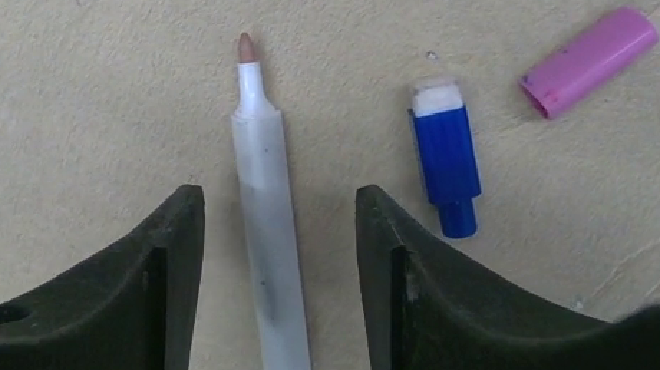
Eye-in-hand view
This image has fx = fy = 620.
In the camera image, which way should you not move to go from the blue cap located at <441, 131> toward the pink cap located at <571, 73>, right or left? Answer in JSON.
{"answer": "left"}
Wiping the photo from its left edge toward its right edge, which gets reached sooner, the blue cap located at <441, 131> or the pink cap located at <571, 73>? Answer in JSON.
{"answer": "the blue cap"}
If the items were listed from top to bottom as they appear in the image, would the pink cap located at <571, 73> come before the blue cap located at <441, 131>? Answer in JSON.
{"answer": "yes"}
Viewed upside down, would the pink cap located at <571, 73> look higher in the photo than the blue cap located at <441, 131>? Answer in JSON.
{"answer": "no"}
